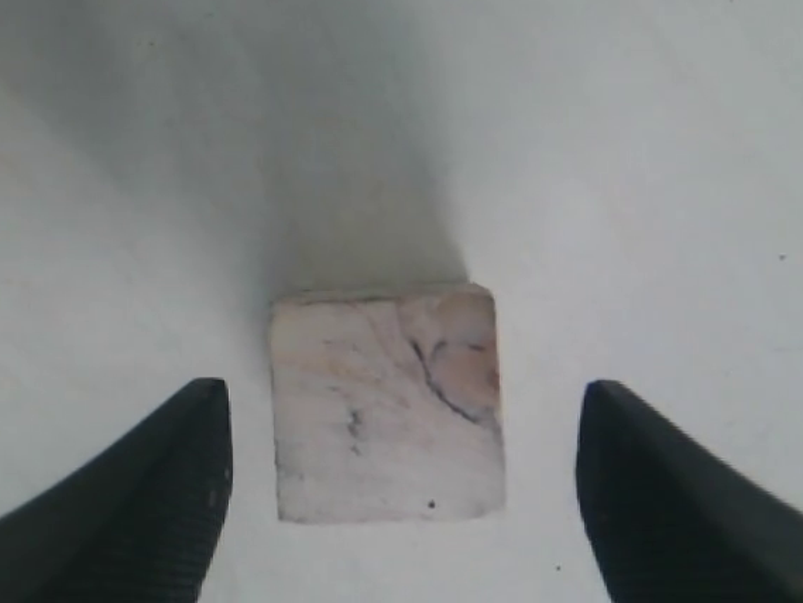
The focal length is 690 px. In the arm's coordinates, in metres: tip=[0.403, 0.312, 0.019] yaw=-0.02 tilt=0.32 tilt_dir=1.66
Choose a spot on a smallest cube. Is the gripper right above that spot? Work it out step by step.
Smallest cube: at (387, 404)
Spot straight below the gripper: (399, 420)
Offset right in the image ≈ -0.002 m
Offset up in the image ≈ 0.003 m
Image right, in the arm's axes = (cos(yaw), sin(yaw)) = (cos(-0.02), sin(-0.02)) = (1.000, -0.020)
Image up, in the arm's axes = (-sin(yaw), cos(yaw)) = (0.020, 1.000)
Move = offset right * image right + offset up * image up = -0.002 * (1.000, -0.020) + 0.003 * (0.020, 1.000) = (-0.002, 0.003) m
New position = tip + move = (0.403, 0.312) + (-0.002, 0.003) = (0.401, 0.315) m
Distance to move = sqrt((-0.002)^2 + 0.003^2) = 0.004 m
Lined up (within 0.02 m)? 0.004 < 0.02, so yes
